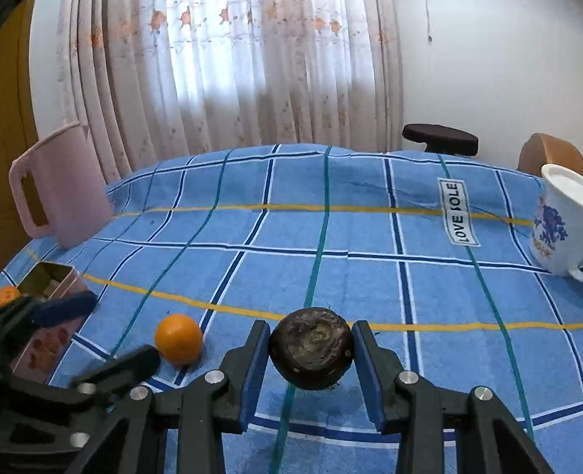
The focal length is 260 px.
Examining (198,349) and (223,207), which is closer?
(198,349)

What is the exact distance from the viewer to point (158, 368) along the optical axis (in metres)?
0.111

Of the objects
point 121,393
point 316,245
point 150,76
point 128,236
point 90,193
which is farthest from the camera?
point 150,76

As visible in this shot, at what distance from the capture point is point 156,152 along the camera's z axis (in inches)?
37.57

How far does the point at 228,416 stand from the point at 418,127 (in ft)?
6.944

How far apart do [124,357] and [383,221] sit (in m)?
0.261

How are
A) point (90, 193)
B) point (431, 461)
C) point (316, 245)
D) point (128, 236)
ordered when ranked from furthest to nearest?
point (90, 193) > point (128, 236) > point (316, 245) > point (431, 461)

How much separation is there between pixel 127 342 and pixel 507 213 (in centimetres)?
42.1

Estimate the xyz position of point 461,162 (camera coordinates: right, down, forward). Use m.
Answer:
(0.216, -0.101, 0.271)

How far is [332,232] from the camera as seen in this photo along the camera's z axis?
0.266 m

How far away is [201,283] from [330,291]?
118mm

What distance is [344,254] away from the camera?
0.770 feet

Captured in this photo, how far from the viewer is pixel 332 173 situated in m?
0.308

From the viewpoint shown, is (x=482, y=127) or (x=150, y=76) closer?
(x=150, y=76)

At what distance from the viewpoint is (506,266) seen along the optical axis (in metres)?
0.189

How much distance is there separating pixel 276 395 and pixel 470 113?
2.446m

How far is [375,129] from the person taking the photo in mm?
1873

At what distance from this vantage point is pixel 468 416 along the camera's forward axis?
0.166 feet

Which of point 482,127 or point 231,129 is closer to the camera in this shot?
point 231,129

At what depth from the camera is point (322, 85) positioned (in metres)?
1.417

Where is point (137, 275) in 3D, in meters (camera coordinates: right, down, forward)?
(-0.173, 0.039, 0.249)

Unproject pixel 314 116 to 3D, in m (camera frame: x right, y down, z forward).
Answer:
(0.127, -0.740, 1.458)

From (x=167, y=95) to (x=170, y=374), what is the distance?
43.22 inches
